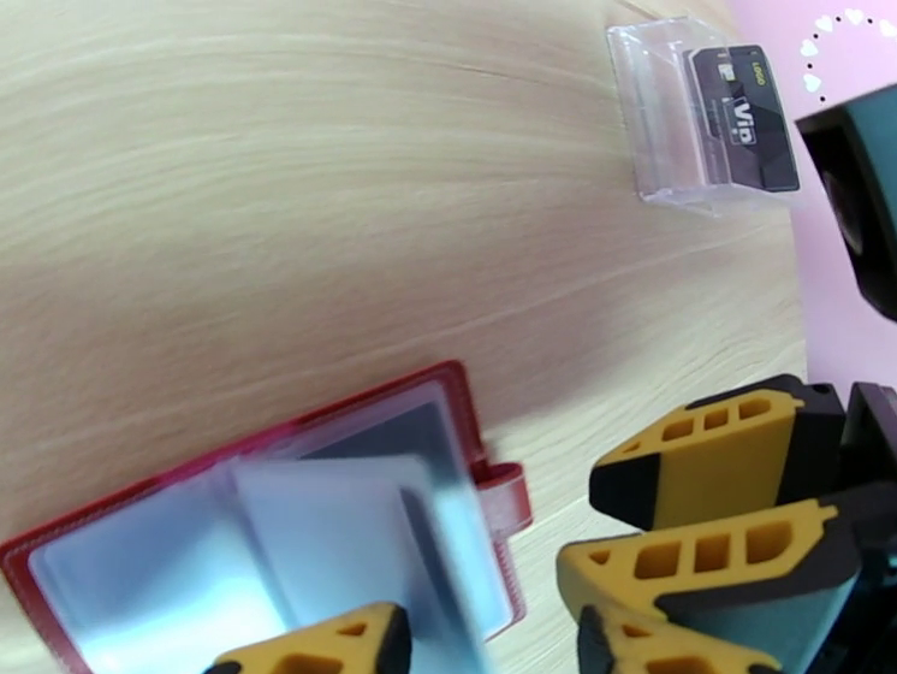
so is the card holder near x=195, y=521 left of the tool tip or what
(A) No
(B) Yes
(B) Yes
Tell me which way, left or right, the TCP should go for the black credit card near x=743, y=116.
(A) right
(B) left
(A) right
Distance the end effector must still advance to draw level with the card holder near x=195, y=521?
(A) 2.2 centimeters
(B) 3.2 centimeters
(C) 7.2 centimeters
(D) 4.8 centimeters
(A) 2.2 centimeters
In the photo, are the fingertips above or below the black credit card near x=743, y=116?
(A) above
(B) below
(B) below
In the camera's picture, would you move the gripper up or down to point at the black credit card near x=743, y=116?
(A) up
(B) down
(A) up
